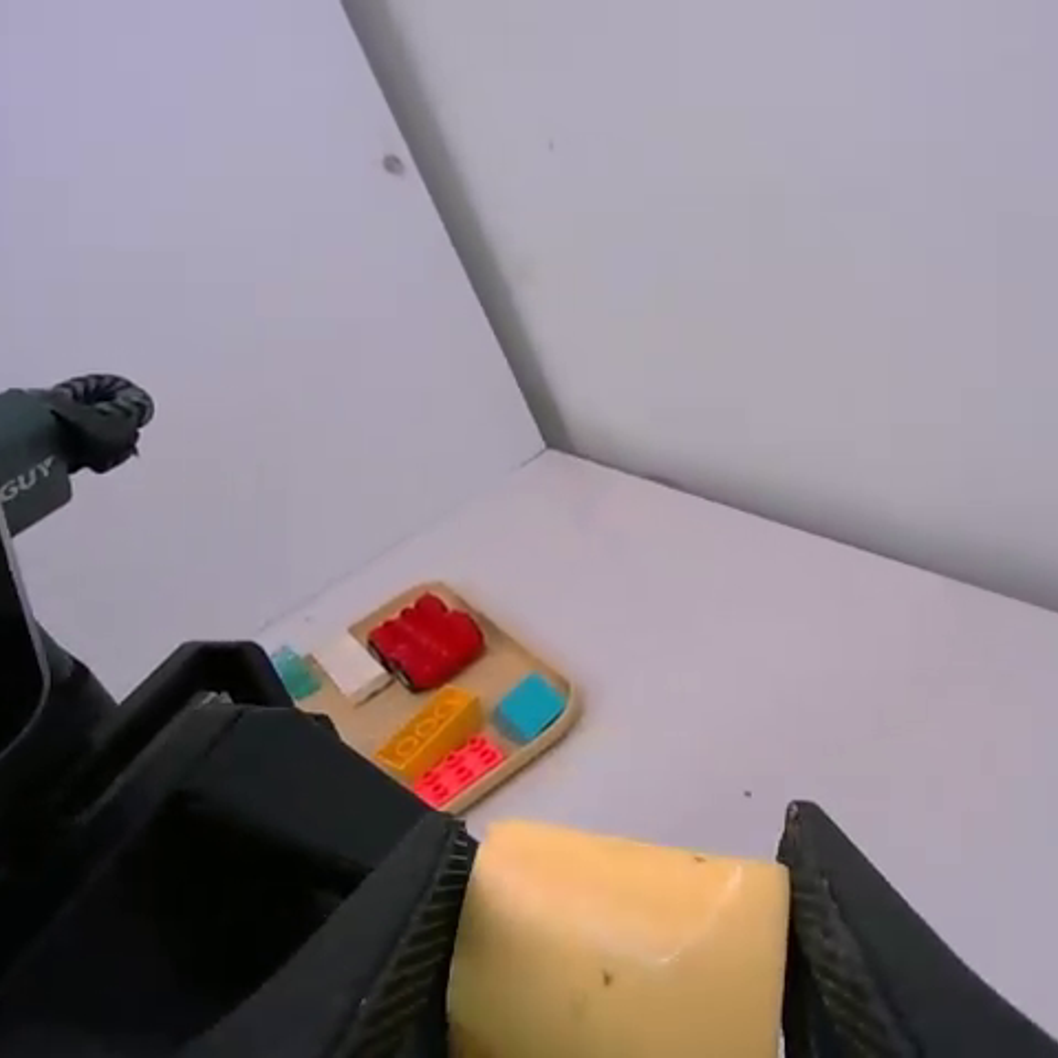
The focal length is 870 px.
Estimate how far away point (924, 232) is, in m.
0.418
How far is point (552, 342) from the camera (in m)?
0.798
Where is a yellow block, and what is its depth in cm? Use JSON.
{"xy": [600, 946], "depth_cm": 8.1}
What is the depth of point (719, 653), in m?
0.517
